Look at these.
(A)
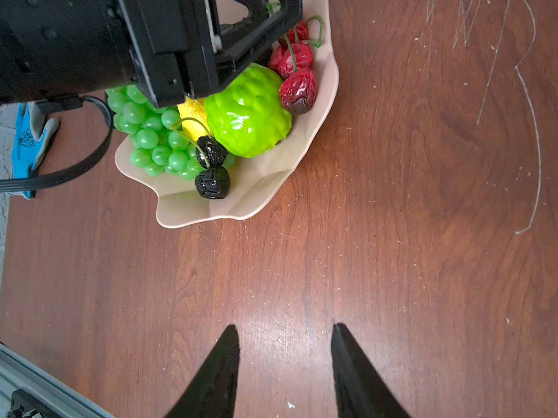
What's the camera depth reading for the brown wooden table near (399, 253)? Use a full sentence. From where the picture was taken, the brown wooden table near (399, 253) is about 20cm away.
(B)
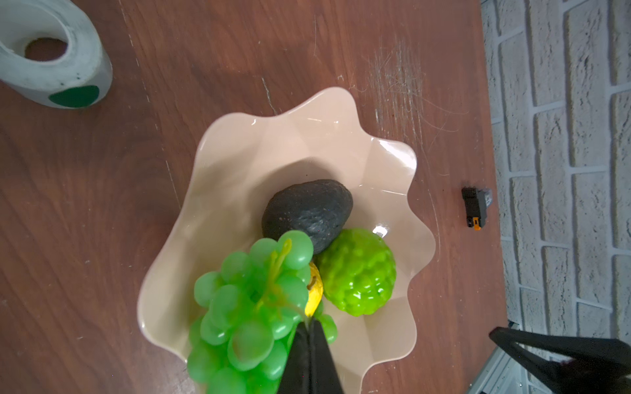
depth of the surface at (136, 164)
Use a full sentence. The photo places the surface at (136, 164) at a depth of 16cm.
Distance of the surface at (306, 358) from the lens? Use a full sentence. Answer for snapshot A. From where the picture was taken, the surface at (306, 358) is about 23cm away.
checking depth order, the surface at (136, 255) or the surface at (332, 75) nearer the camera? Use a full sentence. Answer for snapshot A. Of the surface at (136, 255) and the surface at (332, 75), the camera is closer to the surface at (332, 75).
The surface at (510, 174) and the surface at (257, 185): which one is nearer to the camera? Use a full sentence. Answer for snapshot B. Weighing the surface at (510, 174) against the surface at (257, 185) for camera distance, the nearer is the surface at (257, 185).
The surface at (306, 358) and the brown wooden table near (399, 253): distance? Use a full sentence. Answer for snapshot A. Measured point to point, the surface at (306, 358) and the brown wooden table near (399, 253) are 13cm apart.
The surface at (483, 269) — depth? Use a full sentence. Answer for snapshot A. The camera is separated from the surface at (483, 269) by 17cm.
